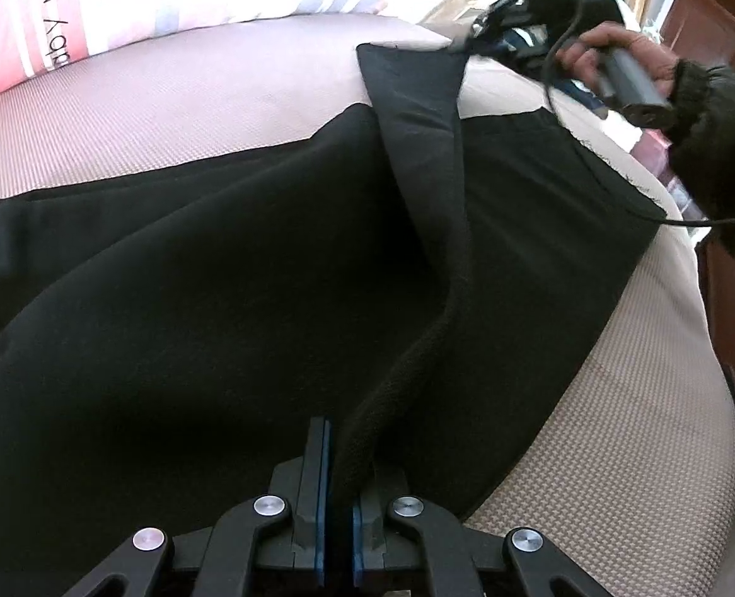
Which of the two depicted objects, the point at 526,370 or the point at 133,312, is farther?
the point at 526,370

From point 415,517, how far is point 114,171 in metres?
0.23

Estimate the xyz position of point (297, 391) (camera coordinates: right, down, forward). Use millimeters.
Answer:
(-25, 33, 132)

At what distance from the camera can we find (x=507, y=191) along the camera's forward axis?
25.3cm

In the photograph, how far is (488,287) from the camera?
0.625 ft

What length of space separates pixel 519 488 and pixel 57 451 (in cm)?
17.2

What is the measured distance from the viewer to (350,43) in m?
0.41

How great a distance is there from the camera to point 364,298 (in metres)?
0.16

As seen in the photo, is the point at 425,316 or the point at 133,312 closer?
the point at 133,312

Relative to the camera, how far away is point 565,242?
24.0 cm

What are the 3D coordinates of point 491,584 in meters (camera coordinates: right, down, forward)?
(0.026, 0.056, 0.059)

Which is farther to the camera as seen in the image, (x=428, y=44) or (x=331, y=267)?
(x=428, y=44)

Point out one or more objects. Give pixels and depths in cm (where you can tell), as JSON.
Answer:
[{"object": "taut strip", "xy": [428, 184]}, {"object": "thin black cable", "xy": [732, 221]}, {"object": "beige woven-textured bed", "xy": [603, 424], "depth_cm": 16.3}]

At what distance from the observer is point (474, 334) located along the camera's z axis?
170 millimetres

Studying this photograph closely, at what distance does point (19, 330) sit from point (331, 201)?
0.15 m

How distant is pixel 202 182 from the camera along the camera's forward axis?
7.20 inches

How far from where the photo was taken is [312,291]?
0.16m

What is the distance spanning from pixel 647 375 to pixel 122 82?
0.47 m
